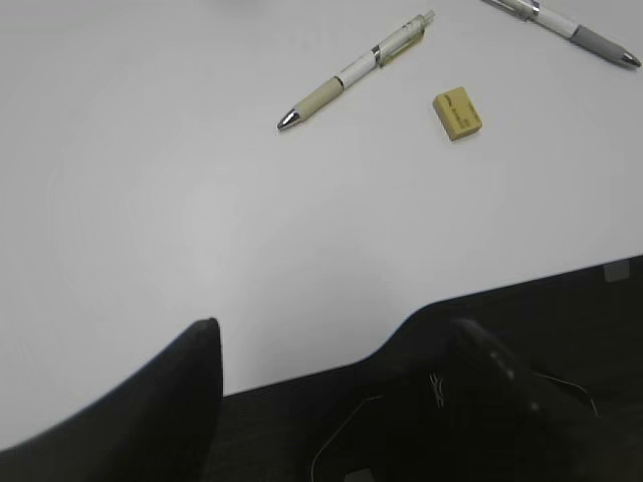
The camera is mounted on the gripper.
The picture puts the surface at column 227, row 102 at a depth of 0.339 m.
From the lens, the surface at column 135, row 257 is about 0.305 m away.
The depth of the surface at column 220, row 244 is 0.312 m.
The estimated depth of the surface at column 22, row 51 from the camera is 0.339 m.
The distance between the lens and the surface at column 149, row 349 is 0.291 m.
The surface at column 468, row 48 appears at a camera distance of 0.365 m.
